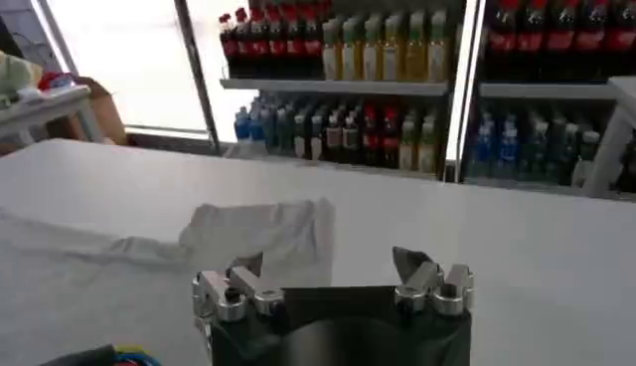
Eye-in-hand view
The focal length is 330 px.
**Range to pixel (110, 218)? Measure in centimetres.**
44.0 cm

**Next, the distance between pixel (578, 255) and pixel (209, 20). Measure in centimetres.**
217.2 cm

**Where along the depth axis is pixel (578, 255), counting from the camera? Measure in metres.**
0.322 m

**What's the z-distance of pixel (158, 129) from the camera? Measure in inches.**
102.9 in

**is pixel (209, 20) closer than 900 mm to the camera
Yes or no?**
no

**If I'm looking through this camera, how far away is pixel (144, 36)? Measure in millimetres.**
2204 mm

